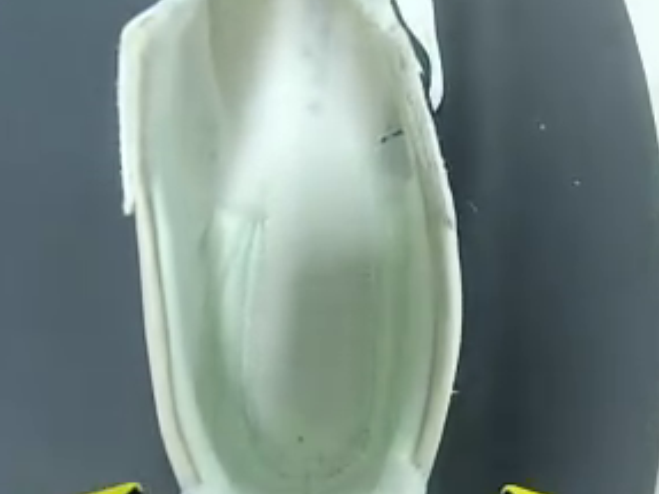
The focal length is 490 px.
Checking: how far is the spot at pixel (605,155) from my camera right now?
About 21.3 centimeters.

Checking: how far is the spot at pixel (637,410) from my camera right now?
About 19.4 centimeters.

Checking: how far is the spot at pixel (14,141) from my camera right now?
About 19.5 centimeters.

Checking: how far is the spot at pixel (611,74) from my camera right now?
About 22.1 centimeters.

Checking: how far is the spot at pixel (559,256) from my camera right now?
About 20.2 centimeters.

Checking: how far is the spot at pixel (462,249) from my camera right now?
About 19.9 centimeters.

